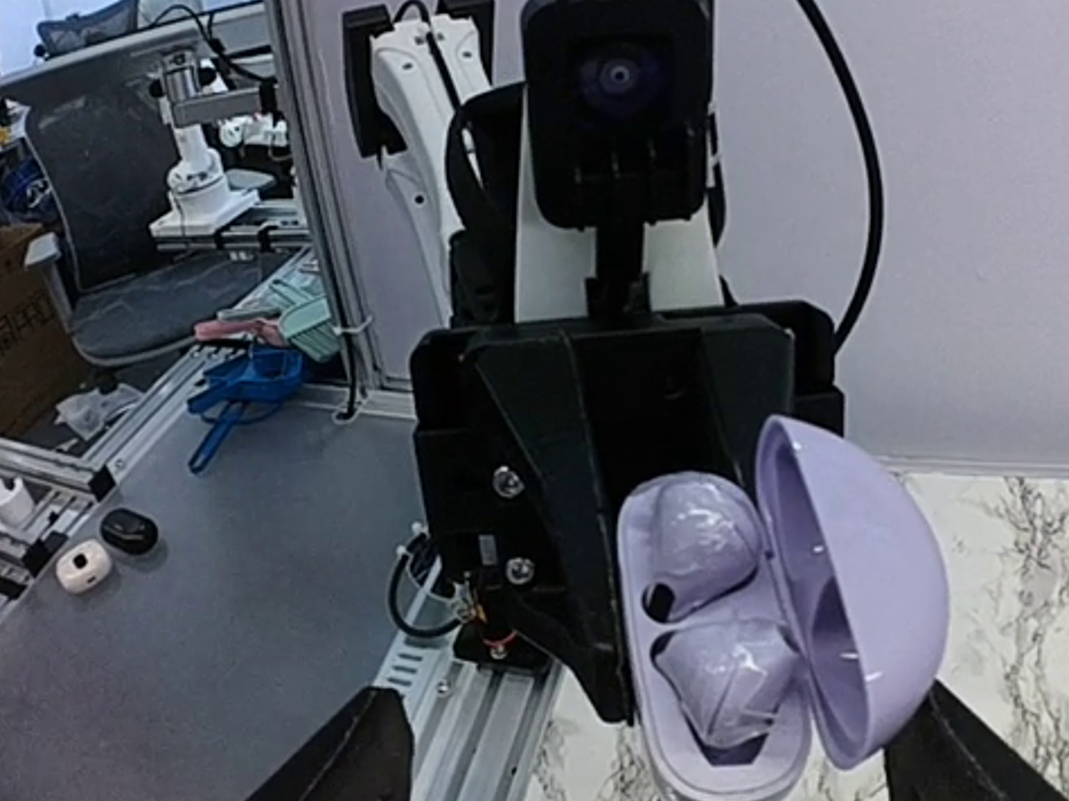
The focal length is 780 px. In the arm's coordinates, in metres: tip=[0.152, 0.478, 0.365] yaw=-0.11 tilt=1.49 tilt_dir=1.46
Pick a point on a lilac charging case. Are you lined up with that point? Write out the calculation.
Lilac charging case: at (851, 578)
Going straight down, the gripper lands at: (652, 730)
Offset right in the image: about 0.022 m
Offset up in the image: about 0.002 m
Image right, in the arm's axes = (cos(yaw), sin(yaw)) = (cos(-0.11), sin(-0.11)) = (0.994, -0.110)
Image up, in the arm's axes = (-sin(yaw), cos(yaw)) = (0.110, 0.994)
Move = offset right * image right + offset up * image up = 0.022 * (0.994, -0.110) + 0.002 * (0.110, 0.994) = (0.022, 0.000) m
New position = tip + move = (0.152, 0.478) + (0.022, 0.000) = (0.174, 0.478) m
Distance to move = sqrt(0.022^2 + 0.000^2) = 0.022 m
Lined up (within 0.02 m)? 0.022 >= 0.02, so no
